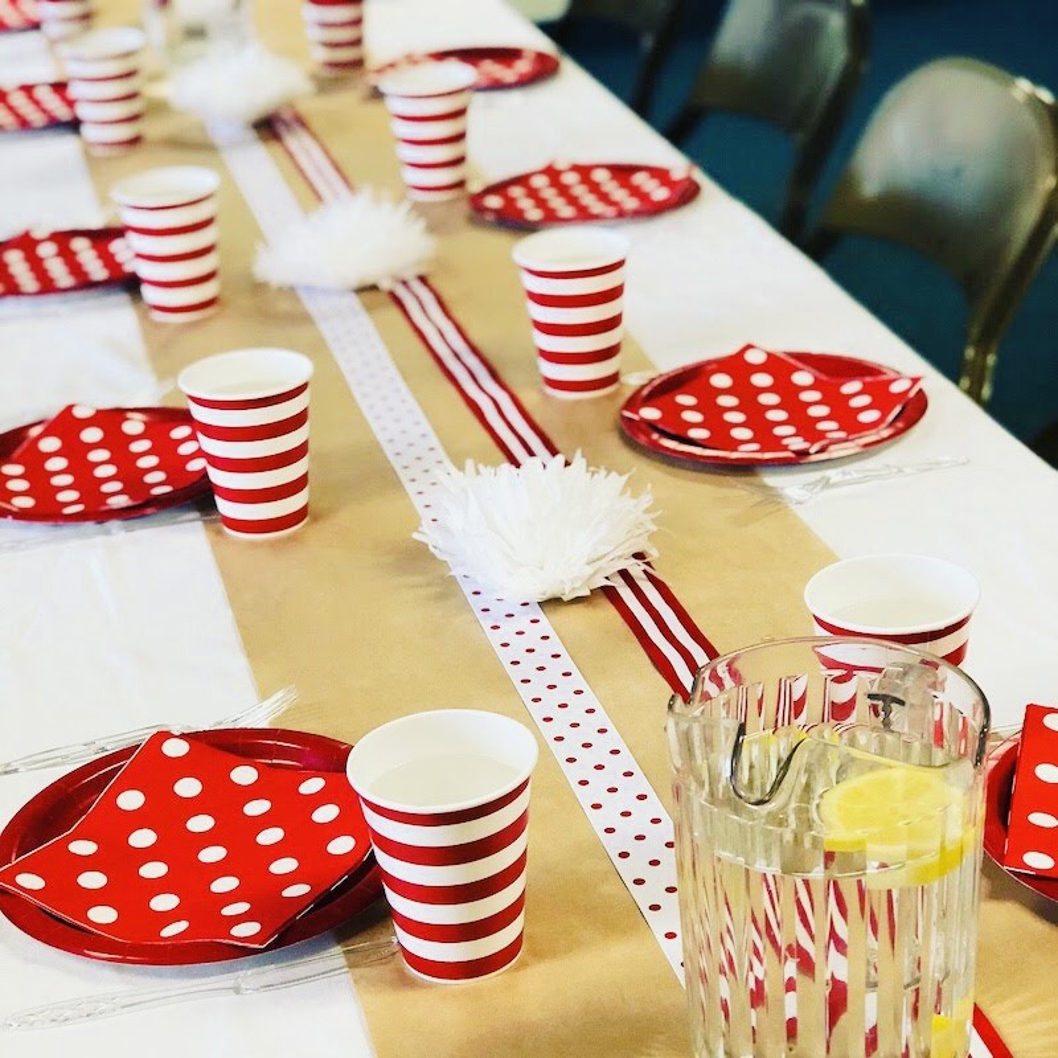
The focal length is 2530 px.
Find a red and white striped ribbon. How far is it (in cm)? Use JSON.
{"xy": [511, 426], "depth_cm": 161.8}
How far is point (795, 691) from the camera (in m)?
1.10
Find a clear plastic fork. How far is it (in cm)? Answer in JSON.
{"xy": [844, 480], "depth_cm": 150.2}
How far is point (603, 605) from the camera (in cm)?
139.1
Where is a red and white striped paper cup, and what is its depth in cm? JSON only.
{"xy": [451, 836], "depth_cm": 108.8}
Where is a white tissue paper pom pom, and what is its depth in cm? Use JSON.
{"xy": [538, 527], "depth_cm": 139.4}
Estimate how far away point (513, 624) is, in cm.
138.0
